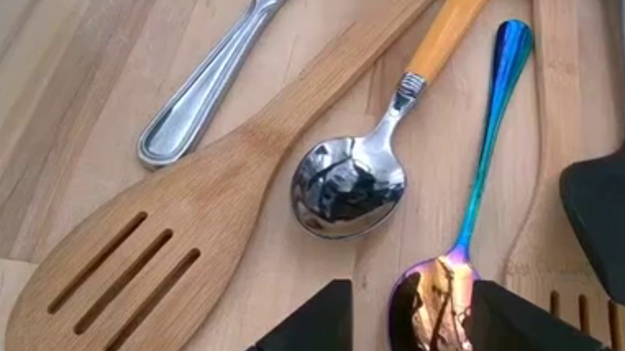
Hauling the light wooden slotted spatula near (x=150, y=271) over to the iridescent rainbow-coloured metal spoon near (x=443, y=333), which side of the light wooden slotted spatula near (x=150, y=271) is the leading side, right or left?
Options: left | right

right

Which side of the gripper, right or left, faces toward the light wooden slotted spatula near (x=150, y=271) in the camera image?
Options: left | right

left

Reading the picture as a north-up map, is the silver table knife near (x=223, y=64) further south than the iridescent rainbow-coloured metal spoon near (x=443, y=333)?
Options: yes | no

no

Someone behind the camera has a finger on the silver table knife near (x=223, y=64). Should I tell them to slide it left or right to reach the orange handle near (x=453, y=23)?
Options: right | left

right

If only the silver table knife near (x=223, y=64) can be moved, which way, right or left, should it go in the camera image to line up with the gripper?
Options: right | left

right

